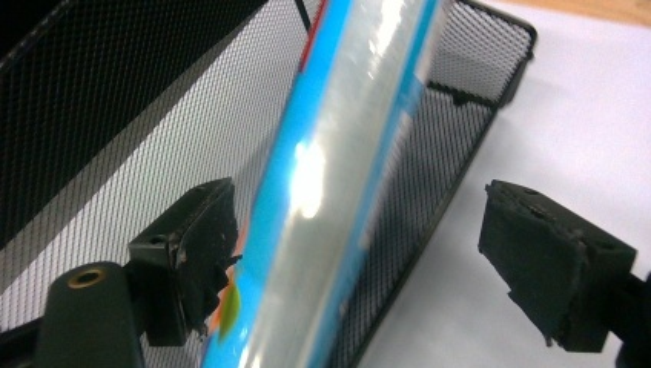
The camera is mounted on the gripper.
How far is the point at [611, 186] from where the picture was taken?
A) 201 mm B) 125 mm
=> A)
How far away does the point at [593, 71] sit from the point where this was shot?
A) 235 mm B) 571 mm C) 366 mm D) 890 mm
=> A)
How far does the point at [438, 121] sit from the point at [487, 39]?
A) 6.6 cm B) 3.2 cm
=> A)
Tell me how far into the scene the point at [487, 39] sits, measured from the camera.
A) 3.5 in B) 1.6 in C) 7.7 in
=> C)
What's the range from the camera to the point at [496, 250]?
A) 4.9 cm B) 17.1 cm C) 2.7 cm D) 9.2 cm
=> D)
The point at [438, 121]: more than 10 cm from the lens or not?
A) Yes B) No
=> A)
